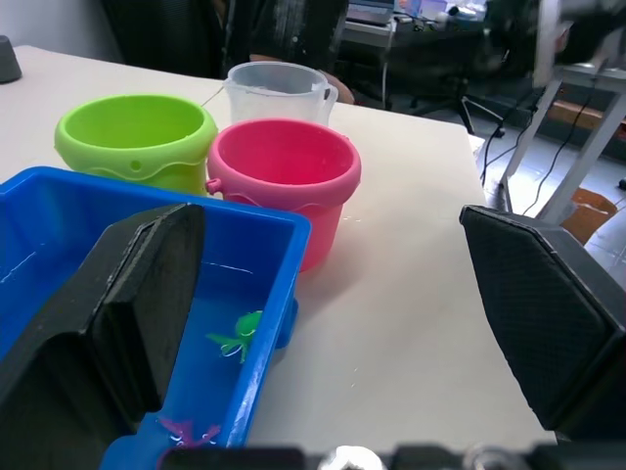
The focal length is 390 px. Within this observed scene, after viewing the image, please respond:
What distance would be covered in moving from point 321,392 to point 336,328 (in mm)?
55

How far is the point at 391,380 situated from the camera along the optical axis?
26.6cm

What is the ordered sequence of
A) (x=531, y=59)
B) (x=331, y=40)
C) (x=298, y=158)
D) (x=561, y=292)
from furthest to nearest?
(x=331, y=40) → (x=298, y=158) → (x=531, y=59) → (x=561, y=292)

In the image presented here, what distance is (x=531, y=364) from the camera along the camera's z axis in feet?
0.235

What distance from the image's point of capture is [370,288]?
0.332m

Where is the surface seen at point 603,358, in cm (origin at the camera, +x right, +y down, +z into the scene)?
(4.5, 1.9, 5.7)

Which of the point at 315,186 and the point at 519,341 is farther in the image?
the point at 315,186

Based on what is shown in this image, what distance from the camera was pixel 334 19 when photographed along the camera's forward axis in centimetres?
87.0

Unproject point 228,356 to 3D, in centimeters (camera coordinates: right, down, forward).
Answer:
(-5.2, 8.0, 24.8)

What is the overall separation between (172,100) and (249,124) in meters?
0.087

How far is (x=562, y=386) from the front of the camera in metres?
0.064

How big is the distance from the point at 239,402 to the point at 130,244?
118mm

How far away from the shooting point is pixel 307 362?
0.872ft

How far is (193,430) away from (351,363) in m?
0.114

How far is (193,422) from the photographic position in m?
0.212

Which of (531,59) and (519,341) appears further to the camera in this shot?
(531,59)

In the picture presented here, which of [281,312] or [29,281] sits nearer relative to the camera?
[281,312]

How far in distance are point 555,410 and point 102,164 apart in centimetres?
30.3

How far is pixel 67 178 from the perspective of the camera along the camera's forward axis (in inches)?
10.76

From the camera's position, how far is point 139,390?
0.218 ft

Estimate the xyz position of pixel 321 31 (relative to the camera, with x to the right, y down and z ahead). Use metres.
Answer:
(0.029, -0.466, 0.882)

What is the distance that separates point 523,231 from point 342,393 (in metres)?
0.210

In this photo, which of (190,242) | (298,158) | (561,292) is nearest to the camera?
(561,292)
